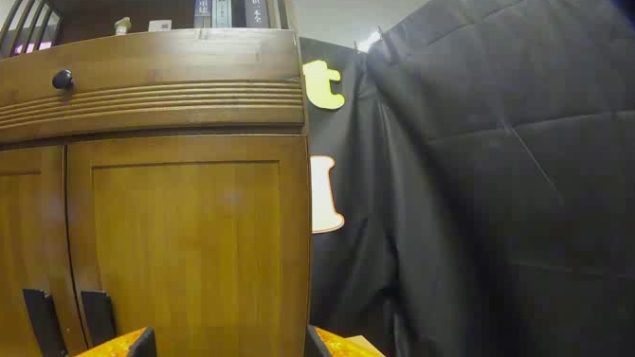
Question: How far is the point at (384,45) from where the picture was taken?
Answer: Approx. 1.219 metres.

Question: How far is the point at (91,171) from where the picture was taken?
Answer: Approx. 0.260 metres.

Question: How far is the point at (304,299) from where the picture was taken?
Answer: Approx. 0.324 metres.

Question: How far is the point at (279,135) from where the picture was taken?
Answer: Approx. 0.325 metres.

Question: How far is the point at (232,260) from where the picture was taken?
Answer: Approx. 0.303 metres.

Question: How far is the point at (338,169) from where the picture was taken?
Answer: Approx. 1.237 metres.

